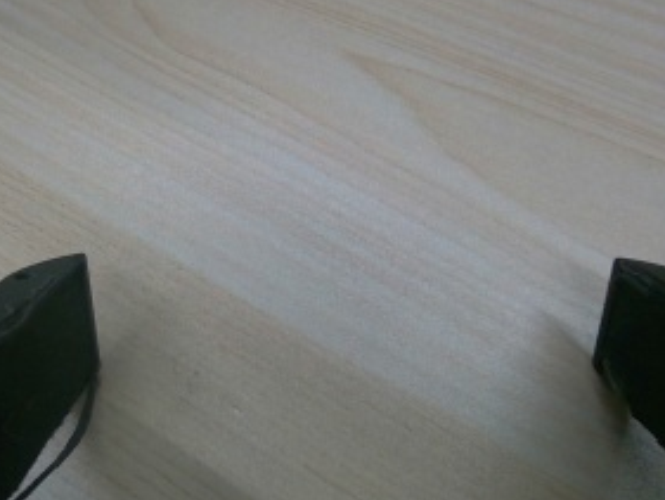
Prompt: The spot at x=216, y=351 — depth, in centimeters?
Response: The estimated depth of the spot at x=216, y=351 from the camera is 10 centimeters.

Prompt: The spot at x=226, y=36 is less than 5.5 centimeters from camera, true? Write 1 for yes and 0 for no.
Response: 0

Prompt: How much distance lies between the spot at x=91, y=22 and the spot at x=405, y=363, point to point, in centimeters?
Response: The spot at x=91, y=22 and the spot at x=405, y=363 sit about 12 centimeters from each other.

